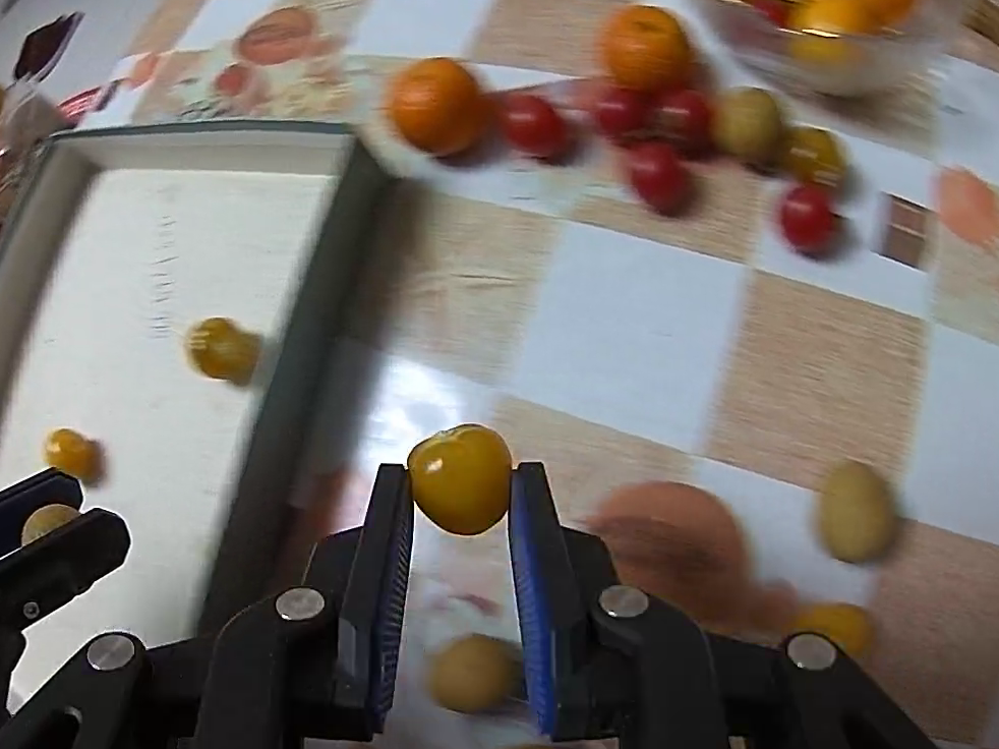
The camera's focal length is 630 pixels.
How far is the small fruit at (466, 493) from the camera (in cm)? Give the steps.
Real size ≈ 2.1 cm
Endpoints: (446, 430), (480, 533)
Size in pixels = √((480 - 446)² + (533 - 430)²) = 108 px
Depth = focal length × real size / size in pixels = 630 × 2.1 / 108 = 12.2 cm
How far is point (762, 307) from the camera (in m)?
0.18
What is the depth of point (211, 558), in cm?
17.5
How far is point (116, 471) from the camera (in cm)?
23.2
